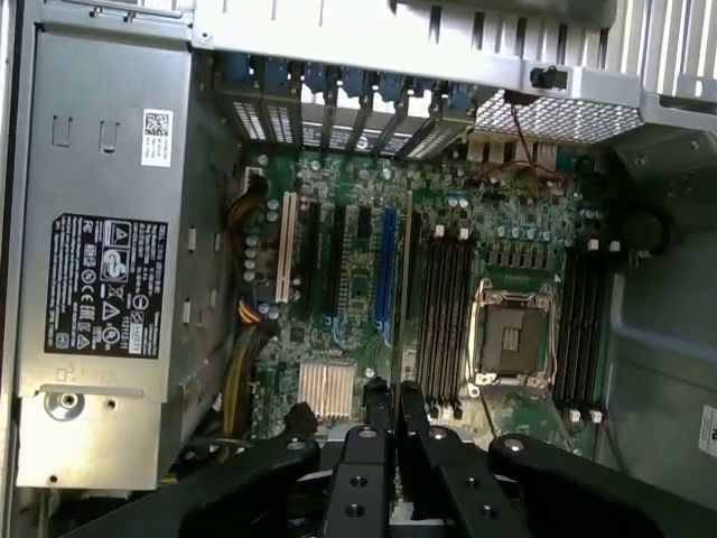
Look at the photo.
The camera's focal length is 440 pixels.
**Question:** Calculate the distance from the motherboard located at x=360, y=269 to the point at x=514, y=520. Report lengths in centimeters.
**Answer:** The straight-line distance between the motherboard located at x=360, y=269 and the point at x=514, y=520 is 29.6 centimeters.

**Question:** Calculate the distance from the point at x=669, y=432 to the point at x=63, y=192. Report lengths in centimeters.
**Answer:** The straight-line distance between the point at x=669, y=432 and the point at x=63, y=192 is 40.8 centimeters.

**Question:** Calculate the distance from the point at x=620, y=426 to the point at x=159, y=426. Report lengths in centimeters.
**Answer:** The straight-line distance between the point at x=620, y=426 and the point at x=159, y=426 is 35.9 centimeters.

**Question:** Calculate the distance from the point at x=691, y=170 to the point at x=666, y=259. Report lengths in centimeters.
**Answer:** The straight-line distance between the point at x=691, y=170 and the point at x=666, y=259 is 7.6 centimeters.

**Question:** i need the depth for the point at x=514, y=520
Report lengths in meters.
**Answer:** The range from the camera to the point at x=514, y=520 is 0.073 meters.

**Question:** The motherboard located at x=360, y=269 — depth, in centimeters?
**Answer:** From the lens, the motherboard located at x=360, y=269 is about 36.4 centimeters away.

